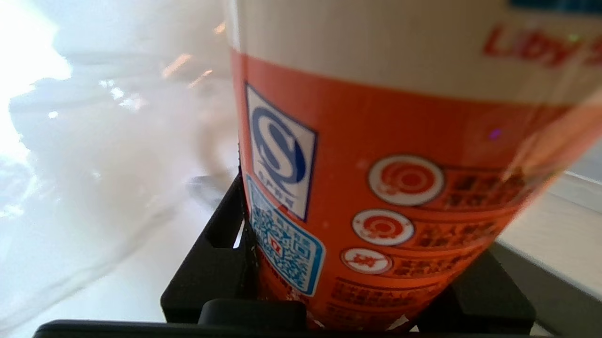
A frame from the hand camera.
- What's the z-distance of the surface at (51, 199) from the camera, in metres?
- 0.369 m
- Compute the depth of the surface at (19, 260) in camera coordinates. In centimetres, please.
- 37.1 cm
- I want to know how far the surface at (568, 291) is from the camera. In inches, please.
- 16.3 in
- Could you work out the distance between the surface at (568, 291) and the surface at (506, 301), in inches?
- 18.8 in
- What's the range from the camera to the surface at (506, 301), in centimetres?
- 7.5 cm
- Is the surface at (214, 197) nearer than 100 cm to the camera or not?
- yes
